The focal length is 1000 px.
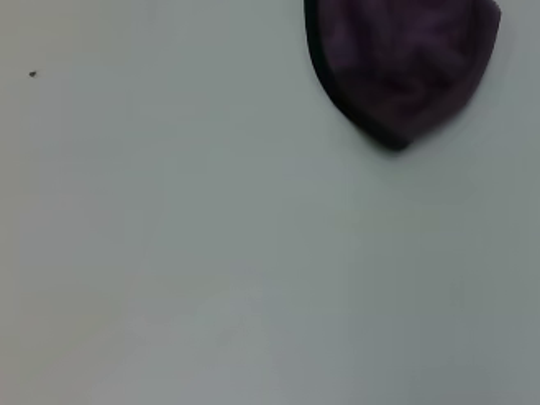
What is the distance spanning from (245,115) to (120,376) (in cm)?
16.8

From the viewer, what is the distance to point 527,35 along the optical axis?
0.607 metres

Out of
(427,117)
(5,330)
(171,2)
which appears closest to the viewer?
(5,330)

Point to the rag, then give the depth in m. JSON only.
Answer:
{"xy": [401, 38], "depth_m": 0.584}

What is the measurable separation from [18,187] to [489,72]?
0.279m

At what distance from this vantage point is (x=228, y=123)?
1.878 ft

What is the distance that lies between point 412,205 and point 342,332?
8.5 centimetres

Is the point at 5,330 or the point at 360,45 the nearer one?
the point at 5,330

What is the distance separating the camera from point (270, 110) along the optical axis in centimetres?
57.7

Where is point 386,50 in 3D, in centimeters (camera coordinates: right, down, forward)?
(6.8, -8.9, 58.0)

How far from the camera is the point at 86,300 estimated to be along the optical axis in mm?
516

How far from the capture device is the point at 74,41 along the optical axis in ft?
1.975

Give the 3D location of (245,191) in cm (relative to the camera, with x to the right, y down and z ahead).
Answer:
(-1.4, -0.6, 54.9)

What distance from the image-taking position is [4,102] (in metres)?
0.579

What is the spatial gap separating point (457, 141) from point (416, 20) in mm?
81

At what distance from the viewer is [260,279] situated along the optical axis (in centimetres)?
52.2

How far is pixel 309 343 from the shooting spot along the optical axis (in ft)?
1.651

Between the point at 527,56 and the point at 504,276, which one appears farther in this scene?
the point at 527,56
